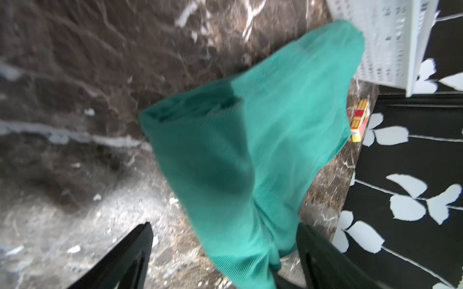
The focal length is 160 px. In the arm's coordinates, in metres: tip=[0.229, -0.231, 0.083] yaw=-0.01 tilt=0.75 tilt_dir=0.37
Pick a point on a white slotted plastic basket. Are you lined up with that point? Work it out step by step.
White slotted plastic basket: pixel (394, 23)
Where the gripper would land if lowered vertically: (177, 187)
Offset right in the image ≈ 0.259 m
Offset up in the image ≈ 0.165 m
Image right, in the arm's axes = (cos(yaw), sin(yaw)) = (cos(-0.01), sin(-0.01)) = (1.000, -0.010)
Image up, in the arm's axes = (-sin(yaw), cos(yaw)) = (0.010, 1.000)
Move = offset right × image right + offset up × image up = 0.259 × (1.000, -0.010) + 0.165 × (0.010, 1.000) = (0.261, 0.162) m
New position = tip + move = (0.229, -0.231) + (0.261, 0.162) = (0.490, -0.069) m
Distance to move = √(0.261² + 0.162²) = 0.307 m
Lined up (within 0.02 m)? 0.307 ≥ 0.02, so no
